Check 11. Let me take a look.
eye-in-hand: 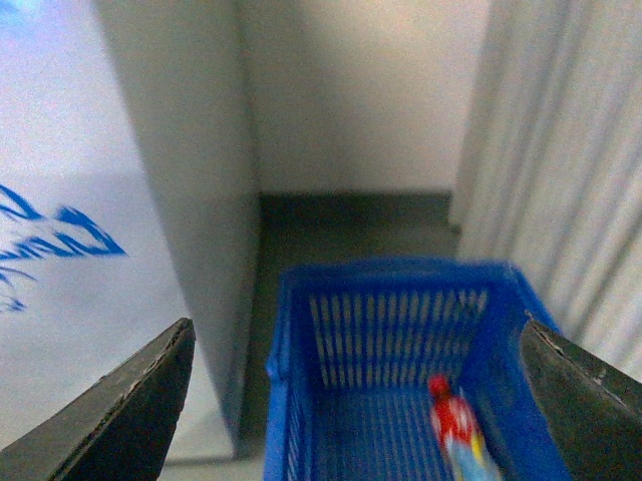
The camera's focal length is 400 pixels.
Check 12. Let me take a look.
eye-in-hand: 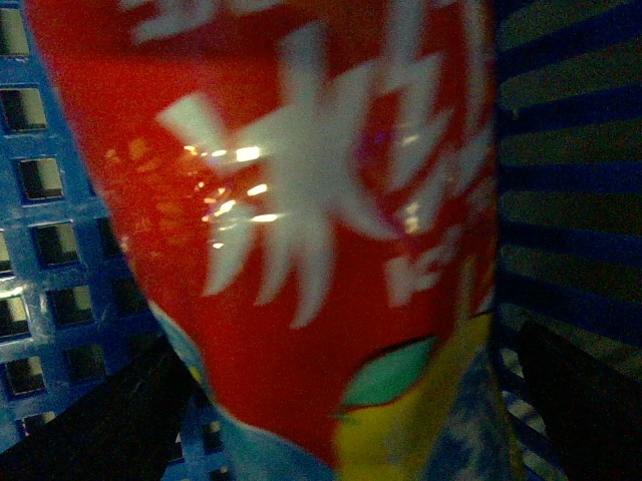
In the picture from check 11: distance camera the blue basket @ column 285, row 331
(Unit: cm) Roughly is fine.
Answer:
About 47 cm.
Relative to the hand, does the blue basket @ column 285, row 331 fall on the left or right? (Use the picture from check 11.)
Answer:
For the blue basket @ column 285, row 331, it's left.
